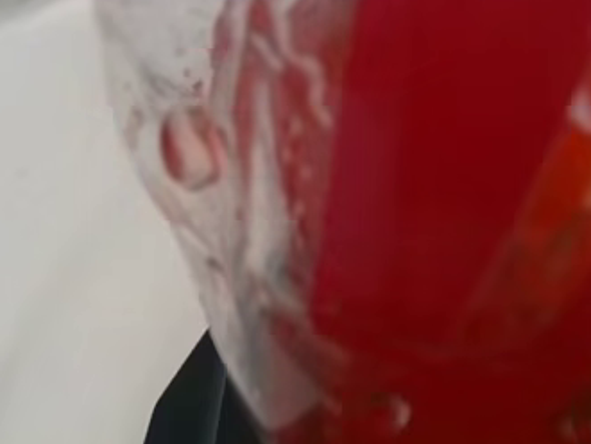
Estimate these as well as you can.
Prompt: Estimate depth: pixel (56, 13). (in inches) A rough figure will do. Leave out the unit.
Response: 10

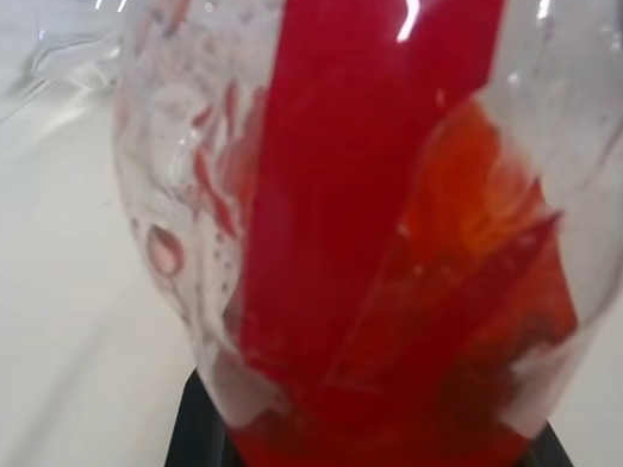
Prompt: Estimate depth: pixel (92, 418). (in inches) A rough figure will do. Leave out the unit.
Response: 5

